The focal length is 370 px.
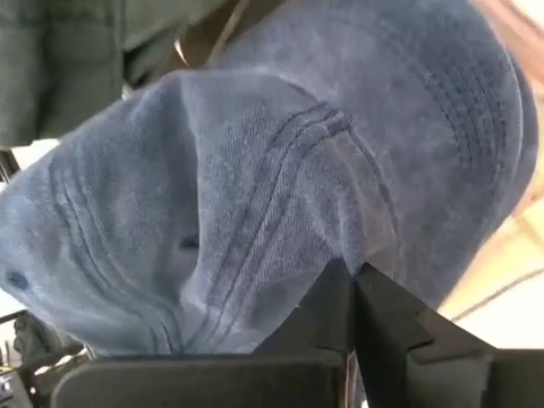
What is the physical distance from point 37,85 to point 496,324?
261mm

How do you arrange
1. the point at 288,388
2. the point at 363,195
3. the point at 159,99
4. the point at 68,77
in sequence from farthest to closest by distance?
the point at 68,77, the point at 159,99, the point at 363,195, the point at 288,388

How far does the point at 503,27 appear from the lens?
0.597 feet

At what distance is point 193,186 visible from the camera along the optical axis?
0.13 metres

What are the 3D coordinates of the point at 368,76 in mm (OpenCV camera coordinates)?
(32, -42, 119)

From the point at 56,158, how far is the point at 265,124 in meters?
0.07

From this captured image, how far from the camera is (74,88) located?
0.556ft

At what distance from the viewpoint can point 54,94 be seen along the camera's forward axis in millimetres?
167

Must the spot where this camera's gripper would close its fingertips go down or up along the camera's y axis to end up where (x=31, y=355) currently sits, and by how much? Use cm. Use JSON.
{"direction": "down", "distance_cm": 99.2}

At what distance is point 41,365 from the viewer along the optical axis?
219.9cm

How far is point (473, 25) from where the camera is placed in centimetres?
11.6

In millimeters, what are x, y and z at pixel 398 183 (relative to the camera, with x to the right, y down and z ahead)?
(40, -7, 112)

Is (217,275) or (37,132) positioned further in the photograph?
(37,132)

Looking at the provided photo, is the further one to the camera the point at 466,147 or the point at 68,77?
the point at 68,77

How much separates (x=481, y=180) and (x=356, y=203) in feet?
0.17

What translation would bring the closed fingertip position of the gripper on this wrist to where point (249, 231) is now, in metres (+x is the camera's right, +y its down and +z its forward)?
(-0.028, -0.012, 0.005)

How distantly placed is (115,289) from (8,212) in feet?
0.14

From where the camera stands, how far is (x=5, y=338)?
2.78m

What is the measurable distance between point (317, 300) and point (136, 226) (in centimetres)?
7.9

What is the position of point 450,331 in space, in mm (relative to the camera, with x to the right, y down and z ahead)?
(30, 22, 59)

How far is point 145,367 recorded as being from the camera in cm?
3.5

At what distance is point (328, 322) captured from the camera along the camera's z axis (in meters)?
0.07

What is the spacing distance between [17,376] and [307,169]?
263.7 centimetres

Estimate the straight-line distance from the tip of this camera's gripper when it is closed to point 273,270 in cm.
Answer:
2.1

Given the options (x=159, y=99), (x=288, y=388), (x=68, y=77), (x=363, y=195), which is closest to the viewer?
(x=288, y=388)

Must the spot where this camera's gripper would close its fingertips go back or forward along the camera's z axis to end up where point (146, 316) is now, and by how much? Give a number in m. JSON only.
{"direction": "forward", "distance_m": 0.025}

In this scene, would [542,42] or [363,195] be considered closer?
[363,195]
